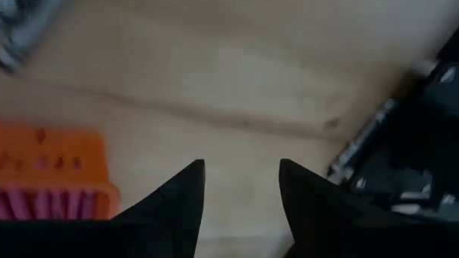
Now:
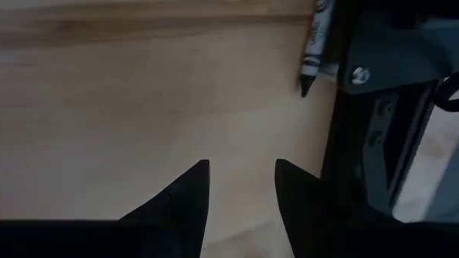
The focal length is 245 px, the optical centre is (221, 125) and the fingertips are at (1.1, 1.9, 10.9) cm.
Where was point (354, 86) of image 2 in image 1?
[356, 188]
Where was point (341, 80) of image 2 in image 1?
[350, 182]
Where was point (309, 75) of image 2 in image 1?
[334, 170]
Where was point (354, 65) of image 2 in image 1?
[360, 175]
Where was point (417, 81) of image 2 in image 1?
[386, 191]
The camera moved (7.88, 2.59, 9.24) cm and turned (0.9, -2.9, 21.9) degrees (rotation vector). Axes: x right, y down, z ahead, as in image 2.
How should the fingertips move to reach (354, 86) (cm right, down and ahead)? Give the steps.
Match in image 1: (356, 188)
Lens distortion: small
Without the rotation = (356, 188) rotated by (-0.9, 2.9, -21.9) degrees = (388, 135)
Shift in y = 135 − 86 = 49 px
Pixels from centre = 135 − 125 = 10 px
Depth = (focal length × move down − pixels from centre × move ahead) / shift = (245 × 2.59 − 10 × 9.24) / 49 = (634.55 − 92.4) / 49 = 542.15 / 49 = 11.1 cm
Right of the camera = (x − centre x) × depth / focal length = (354 − 221) × 11.1 / 245 = 6.0 cm
Down from the camera = (y − centre y) × depth / focal length = (86 − 125) × 11.1 / 245 = -1.8 cm
From the fingertips = (right, down, depth) − fingertips = (6.0, -1.8, 11.1) − (1.1, 1.9, 10.9) = (4.9, -3.7, 0.2) cm
Between the fingers? no
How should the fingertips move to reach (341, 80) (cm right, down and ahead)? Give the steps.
Match in image 1: (350, 182)
Lens distortion: small
Without the rotation = (350, 182) rotated by (-0.9, 2.9, -21.9) degrees = (380, 131)
Shift in y = 131 − 80 = 51 px
Pixels from centre = 131 − 125 = 6 px
Depth = (focal length × move down − pixels from centre × move ahead) / shift = (245 × 2.59 − 6 × 9.24) / 51 = (634.55 − 55.44) / 51 = 579.11 / 51 = 11.4 cm
Right of the camera = (x − centre x) × depth / focal length = (341 − 221) × 11.4 / 245 = 5.6 cm
Down from the camera = (y − centre y) × depth / focal length = (80 − 125) × 11.4 / 245 = -2.1 cm
From the fingertips = (right, down, depth) − fingertips = (5.6, -2.1, 11.4) − (1.1, 1.9, 10.9) = (4.5, -4.0, 0.5) cm
Between the fingers? no
